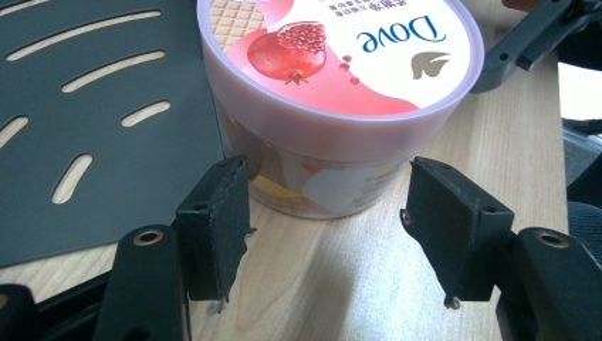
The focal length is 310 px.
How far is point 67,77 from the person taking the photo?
164 millimetres

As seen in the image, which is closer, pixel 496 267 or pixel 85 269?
pixel 496 267

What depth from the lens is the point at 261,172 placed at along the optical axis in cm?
10.0

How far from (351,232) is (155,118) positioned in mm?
113

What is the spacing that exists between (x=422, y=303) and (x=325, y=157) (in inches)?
3.13

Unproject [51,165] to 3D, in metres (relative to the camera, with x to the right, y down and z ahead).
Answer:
(-0.112, -0.002, 0.138)

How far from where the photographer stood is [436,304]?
127 mm

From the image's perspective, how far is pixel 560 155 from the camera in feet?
0.588

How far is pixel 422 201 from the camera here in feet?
0.309

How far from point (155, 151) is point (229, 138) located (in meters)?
0.065

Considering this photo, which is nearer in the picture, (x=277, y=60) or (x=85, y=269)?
(x=277, y=60)

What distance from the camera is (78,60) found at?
0.563 feet

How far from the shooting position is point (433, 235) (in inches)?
3.45

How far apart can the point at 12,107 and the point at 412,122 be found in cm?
18.6

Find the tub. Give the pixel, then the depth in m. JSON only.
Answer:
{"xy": [334, 78], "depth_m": 0.088}

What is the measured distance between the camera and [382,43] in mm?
98

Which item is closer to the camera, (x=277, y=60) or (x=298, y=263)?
(x=277, y=60)

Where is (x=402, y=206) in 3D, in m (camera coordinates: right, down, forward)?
(0.049, 0.017, 0.149)
